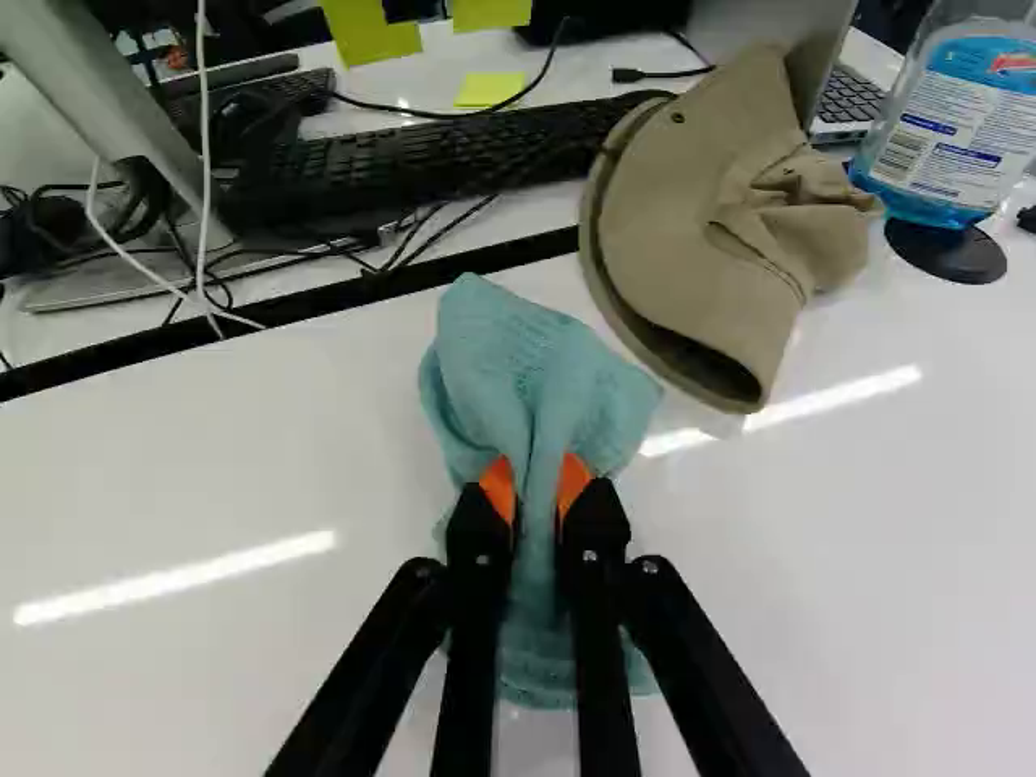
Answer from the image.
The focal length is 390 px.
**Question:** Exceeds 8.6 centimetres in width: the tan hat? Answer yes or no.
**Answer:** Yes.

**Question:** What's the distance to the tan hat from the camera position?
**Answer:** 27.5 centimetres.

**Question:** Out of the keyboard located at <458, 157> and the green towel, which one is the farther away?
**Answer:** The keyboard.

